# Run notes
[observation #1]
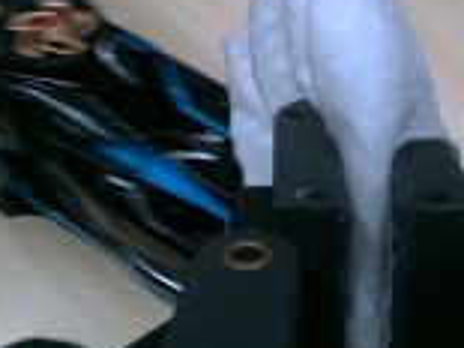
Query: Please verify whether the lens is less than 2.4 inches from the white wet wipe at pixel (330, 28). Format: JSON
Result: {"estimate": false}
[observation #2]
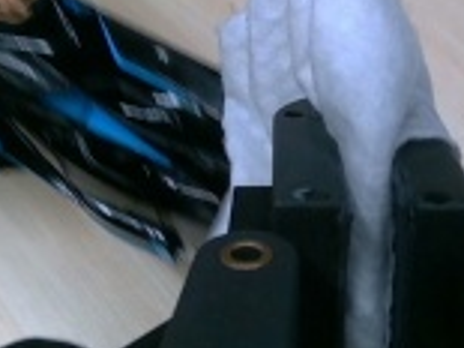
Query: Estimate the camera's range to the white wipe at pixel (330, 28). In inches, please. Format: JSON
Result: {"estimate_in": 3.3}
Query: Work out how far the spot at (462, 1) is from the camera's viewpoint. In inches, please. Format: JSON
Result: {"estimate_in": 8.6}
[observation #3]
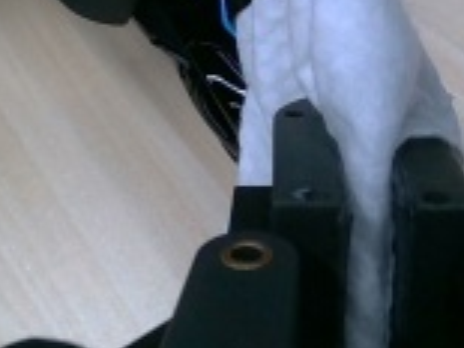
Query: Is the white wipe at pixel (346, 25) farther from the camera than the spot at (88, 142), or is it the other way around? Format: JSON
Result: {"estimate": "spot at (88, 142)"}
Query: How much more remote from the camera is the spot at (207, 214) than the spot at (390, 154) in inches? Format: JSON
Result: {"estimate_in": 4.2}
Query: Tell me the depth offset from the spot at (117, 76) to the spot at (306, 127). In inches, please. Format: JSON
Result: {"estimate_in": -5.3}
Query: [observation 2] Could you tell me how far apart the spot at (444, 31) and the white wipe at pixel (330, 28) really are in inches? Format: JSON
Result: {"estimate_in": 5.7}
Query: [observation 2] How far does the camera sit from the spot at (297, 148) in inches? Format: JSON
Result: {"estimate_in": 3.4}
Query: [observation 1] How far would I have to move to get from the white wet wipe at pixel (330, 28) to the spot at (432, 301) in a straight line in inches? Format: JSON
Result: {"estimate_in": 1.6}
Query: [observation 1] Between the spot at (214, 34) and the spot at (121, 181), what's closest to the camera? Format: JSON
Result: {"estimate": "spot at (121, 181)"}
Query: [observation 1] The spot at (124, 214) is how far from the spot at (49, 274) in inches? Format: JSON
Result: {"estimate_in": 2.4}
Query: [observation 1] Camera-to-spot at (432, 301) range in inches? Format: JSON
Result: {"estimate_in": 3.0}
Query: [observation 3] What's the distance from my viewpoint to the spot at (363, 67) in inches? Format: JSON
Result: {"estimate_in": 3.3}
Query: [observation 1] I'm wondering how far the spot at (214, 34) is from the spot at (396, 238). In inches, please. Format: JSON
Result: {"estimate_in": 6.1}
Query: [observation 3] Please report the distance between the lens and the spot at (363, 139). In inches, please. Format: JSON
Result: {"estimate_in": 3.4}
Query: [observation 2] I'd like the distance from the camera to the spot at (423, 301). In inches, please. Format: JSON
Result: {"estimate_in": 3.0}
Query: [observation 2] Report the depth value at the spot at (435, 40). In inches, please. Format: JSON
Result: {"estimate_in": 8.3}
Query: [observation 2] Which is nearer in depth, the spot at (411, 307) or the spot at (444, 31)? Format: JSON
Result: {"estimate": "spot at (411, 307)"}
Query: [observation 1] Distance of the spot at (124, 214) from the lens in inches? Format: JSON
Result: {"estimate_in": 5.2}
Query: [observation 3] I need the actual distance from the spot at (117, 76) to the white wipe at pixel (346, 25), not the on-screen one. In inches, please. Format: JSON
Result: {"estimate_in": 5.9}
